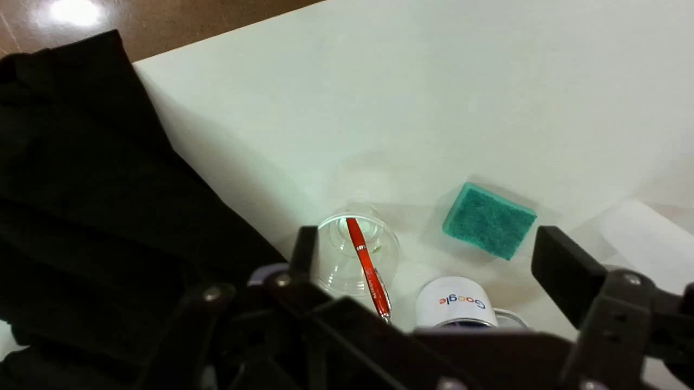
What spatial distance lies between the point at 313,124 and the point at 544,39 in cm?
23.6

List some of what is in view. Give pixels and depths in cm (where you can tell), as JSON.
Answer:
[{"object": "red pen", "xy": [369, 270]}, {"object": "teal-green rectangular sponge", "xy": [489, 221], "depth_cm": 42.5}, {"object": "clear plastic cup", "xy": [344, 263]}, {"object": "cream-white counter", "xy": [433, 108], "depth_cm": 40.2}]

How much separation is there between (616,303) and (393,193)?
345 mm

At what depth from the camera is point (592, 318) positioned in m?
0.09

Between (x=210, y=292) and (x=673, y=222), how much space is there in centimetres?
49.9

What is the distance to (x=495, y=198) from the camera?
1.378ft

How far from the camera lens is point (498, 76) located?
0.39 m

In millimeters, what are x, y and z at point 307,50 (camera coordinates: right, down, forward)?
(-41, -144, 391)

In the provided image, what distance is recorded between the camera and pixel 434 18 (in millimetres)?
372

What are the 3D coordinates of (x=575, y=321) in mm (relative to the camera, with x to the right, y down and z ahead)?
(75, 42, 133)

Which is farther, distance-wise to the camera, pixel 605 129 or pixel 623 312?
pixel 605 129

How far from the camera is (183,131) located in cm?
43.0

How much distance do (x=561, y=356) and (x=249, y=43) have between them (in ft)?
1.27

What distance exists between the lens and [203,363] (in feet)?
0.27

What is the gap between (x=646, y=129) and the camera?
0.39 metres

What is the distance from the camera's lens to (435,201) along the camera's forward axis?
1.443ft

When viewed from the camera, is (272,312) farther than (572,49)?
No

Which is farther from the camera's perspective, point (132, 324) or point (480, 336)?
point (132, 324)
